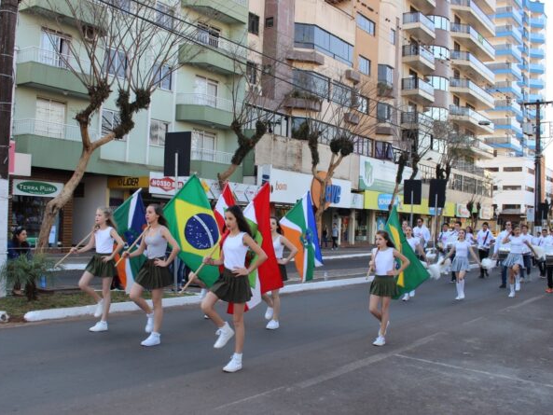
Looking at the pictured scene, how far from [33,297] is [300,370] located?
18.4 feet

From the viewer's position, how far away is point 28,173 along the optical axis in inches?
893

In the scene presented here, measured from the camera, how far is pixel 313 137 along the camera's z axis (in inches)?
1286

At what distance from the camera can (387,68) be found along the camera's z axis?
46.7 m

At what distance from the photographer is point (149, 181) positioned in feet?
88.3

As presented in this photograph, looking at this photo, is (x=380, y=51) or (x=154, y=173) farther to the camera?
(x=380, y=51)

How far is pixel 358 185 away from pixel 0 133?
34.9 meters

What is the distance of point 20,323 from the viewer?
910 centimetres

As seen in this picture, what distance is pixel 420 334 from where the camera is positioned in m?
9.36

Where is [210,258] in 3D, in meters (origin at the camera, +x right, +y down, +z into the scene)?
(-0.79, 0.61, 6.99)

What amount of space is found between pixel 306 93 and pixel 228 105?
15.9 ft

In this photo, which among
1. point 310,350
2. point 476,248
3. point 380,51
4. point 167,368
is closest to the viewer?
point 167,368

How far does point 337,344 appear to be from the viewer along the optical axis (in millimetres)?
8302

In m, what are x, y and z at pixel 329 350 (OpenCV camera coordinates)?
(0.71, 1.92, 7.88)

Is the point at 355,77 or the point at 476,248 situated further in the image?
the point at 355,77

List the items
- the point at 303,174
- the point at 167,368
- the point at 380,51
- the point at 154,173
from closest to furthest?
the point at 167,368
the point at 154,173
the point at 303,174
the point at 380,51

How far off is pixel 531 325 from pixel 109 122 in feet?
70.3

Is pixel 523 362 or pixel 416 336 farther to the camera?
pixel 416 336

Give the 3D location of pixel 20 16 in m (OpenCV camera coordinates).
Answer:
(-10.44, -7.78, 23.82)

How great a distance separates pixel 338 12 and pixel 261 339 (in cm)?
3589

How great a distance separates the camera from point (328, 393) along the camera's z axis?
230 inches

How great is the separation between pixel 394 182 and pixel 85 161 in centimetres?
3626

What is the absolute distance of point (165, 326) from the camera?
9.19m
